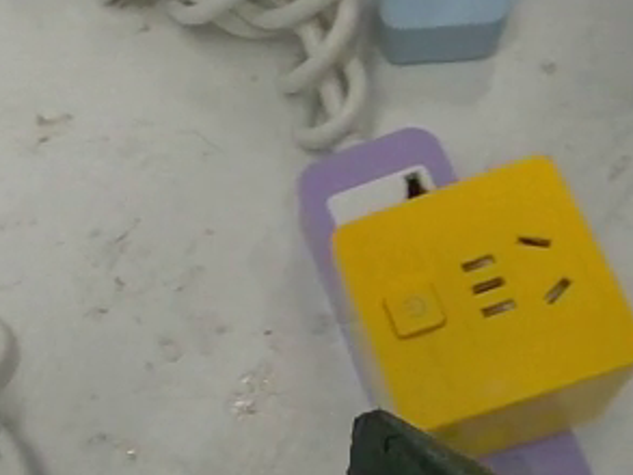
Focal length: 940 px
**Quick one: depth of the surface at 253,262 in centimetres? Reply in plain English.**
It's 34.6 cm away.

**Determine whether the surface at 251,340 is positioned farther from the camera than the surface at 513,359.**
yes

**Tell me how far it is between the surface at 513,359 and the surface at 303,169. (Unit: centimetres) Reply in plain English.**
That's roughly 14.3 cm.

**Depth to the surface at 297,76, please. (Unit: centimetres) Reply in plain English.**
34.2 cm or so.

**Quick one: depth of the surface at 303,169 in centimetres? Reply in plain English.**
35.9 cm from the camera.

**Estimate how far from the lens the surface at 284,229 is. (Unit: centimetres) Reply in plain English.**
It's roughly 35.0 cm from the lens.

